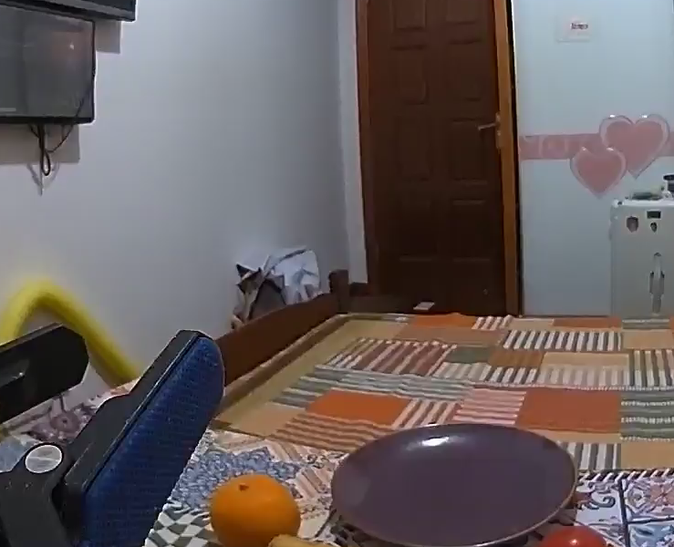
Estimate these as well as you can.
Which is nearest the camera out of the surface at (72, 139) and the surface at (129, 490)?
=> The surface at (129, 490)
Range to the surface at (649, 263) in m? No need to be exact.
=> 1.7 m
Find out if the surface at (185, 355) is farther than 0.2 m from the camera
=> No
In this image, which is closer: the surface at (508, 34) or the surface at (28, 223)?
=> The surface at (28, 223)
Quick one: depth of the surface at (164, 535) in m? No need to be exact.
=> 0.4 m
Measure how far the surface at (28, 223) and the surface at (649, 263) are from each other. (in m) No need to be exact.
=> 1.9 m
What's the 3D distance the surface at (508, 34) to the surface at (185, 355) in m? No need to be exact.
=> 2.3 m
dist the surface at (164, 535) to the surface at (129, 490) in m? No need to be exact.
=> 0.4 m
